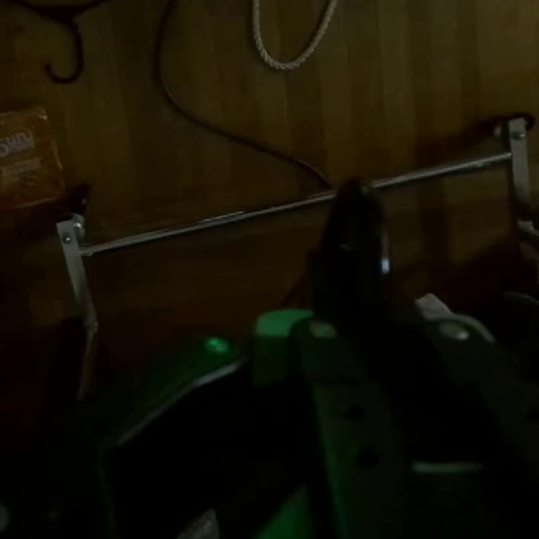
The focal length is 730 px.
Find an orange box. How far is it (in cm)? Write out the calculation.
Location: (16, 161)
Edge pixels: (2, 113), (27, 206)
Apparent size = √((27 - 2)² + (206 - 113)²) = 96 px
Physical size ≈ 15.2 cm
Depth = focal length × physical size / apparent size = 730 × 15.2 / 96 = 115.6 cm
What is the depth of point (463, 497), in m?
0.09
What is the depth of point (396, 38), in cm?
119.3
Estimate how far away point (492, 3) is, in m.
1.20
